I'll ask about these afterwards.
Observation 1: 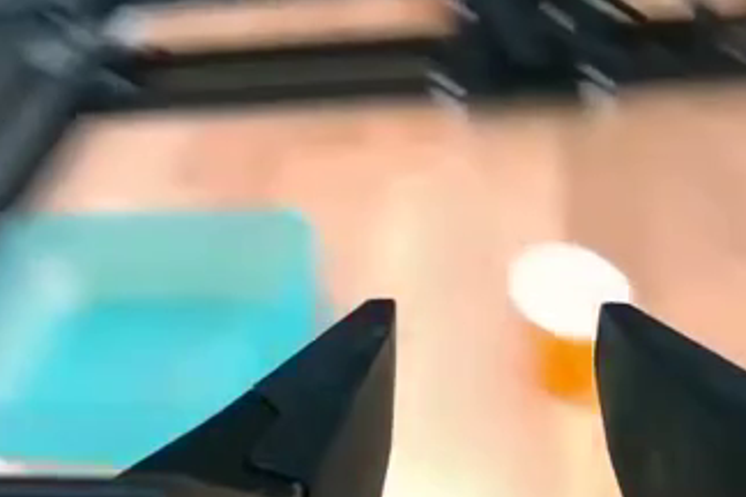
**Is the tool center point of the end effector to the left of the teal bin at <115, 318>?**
No.

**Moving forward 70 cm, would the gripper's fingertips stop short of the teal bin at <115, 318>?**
No.

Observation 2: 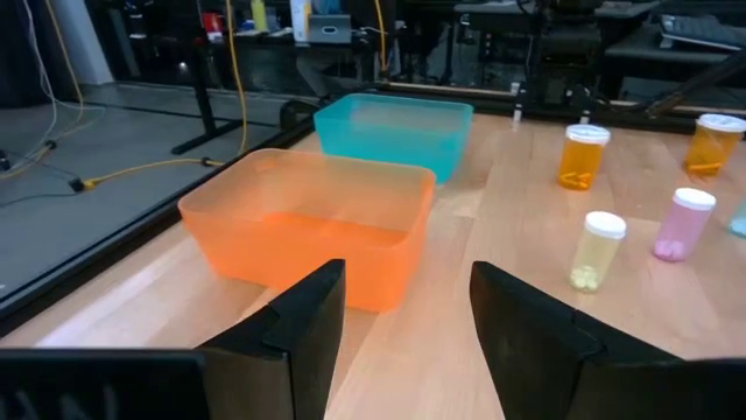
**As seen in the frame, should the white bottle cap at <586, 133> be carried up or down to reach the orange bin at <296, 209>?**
Down.

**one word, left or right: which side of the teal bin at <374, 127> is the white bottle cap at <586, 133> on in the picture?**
Right.

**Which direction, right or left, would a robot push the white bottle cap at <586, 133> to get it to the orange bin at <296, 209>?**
Left.

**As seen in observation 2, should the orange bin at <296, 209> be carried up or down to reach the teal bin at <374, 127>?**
Up.

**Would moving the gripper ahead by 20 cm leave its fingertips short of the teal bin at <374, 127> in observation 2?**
Yes.

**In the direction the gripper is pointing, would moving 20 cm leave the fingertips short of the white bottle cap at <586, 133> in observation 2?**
Yes.

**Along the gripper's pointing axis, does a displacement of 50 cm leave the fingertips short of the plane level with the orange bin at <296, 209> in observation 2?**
No.

